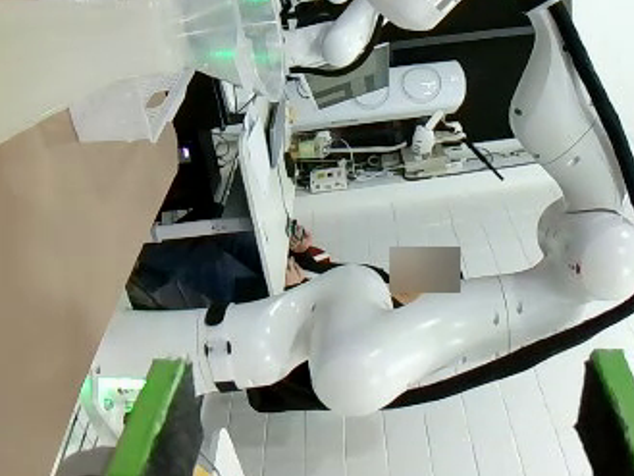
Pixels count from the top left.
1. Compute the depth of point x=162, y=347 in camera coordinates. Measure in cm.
That's 85.4cm.
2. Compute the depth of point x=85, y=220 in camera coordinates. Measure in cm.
That's 61.6cm.
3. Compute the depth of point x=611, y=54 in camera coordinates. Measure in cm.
That's 412.5cm.
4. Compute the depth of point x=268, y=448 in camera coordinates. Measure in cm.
That's 306.8cm.
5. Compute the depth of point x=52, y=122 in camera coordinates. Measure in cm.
That's 56.4cm.
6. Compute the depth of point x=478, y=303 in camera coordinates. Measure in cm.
That's 82.5cm.
